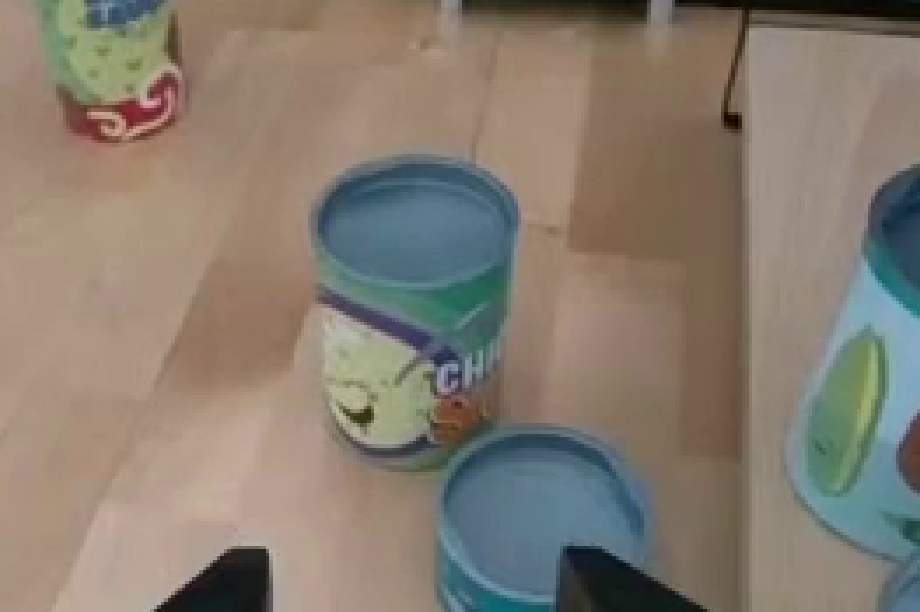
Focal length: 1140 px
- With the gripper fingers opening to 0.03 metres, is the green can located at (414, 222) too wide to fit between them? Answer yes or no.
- Yes.
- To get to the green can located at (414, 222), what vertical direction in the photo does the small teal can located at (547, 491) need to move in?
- Up.
